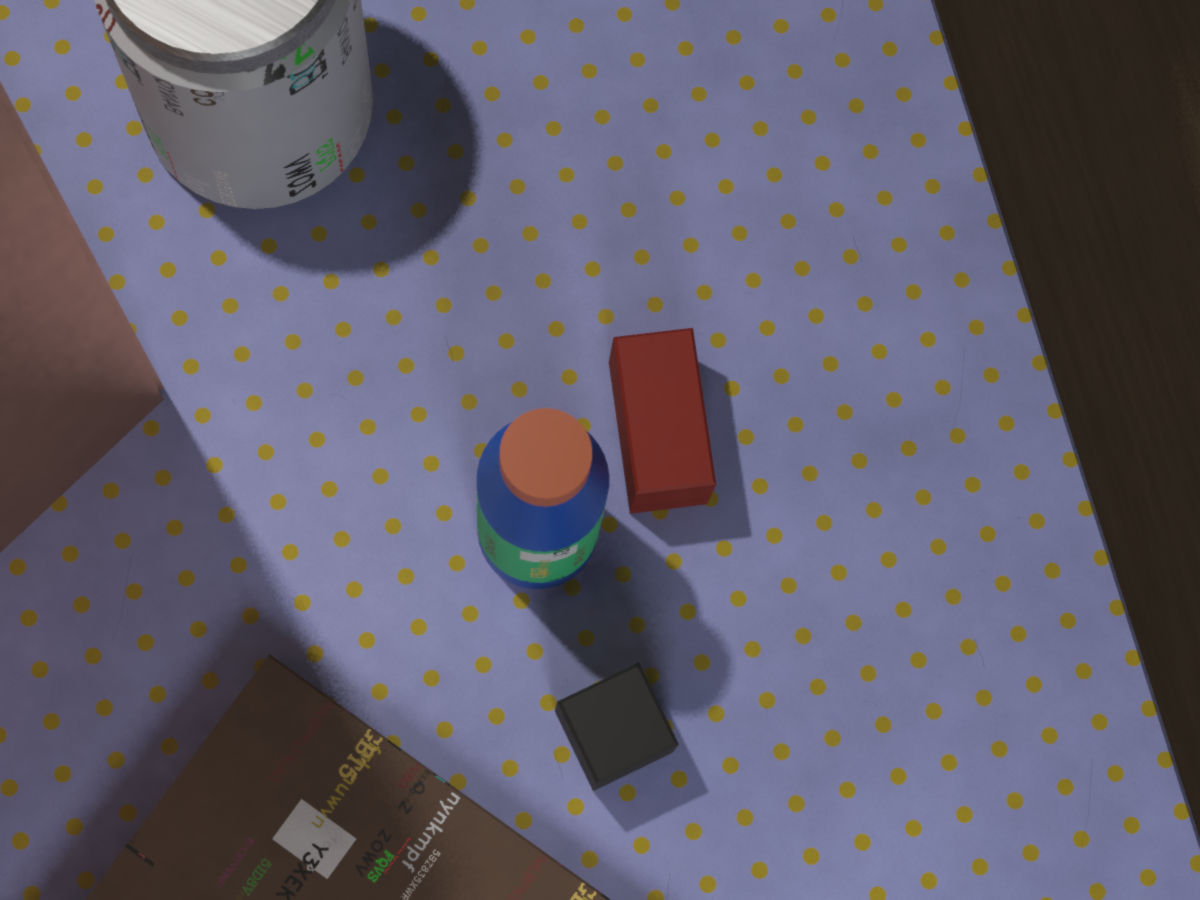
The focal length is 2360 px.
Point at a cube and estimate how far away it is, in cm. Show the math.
Position in the image: (616, 726)
Opposite edges: (572, 747), (659, 705)
Apparent size = √((659 - 572)² + (747 - 705)²) = 97 px
Actual size ≈ 3.5 cm
Depth = focal length · actual size / apparent size = 2360 · 3.5 / 97 = 85.2 cm
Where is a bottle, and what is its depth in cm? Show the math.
Position in the image: (540, 498)
Opposite edges: (476, 498), (606, 498)
Apparent size = 606 - 476 = 130 px
Actual size ≈ 4.4 cm
Depth = focal length · actual size / apparent size = 2360 · 4.4 / 130 = 79.9 cm
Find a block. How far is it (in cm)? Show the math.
Position in the image: (661, 420)
Opposite edges: (649, 333), (674, 507)
Apparent size = √((674 - 649)² + (507 - 333)²) = 176 px
Actual size ≈ 6.6 cm
Depth = focal length · actual size / apparent size = 2360 · 6.6 / 176 = 88.5 cm
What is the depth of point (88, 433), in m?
0.86
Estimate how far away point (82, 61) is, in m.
0.93
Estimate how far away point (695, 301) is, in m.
0.92
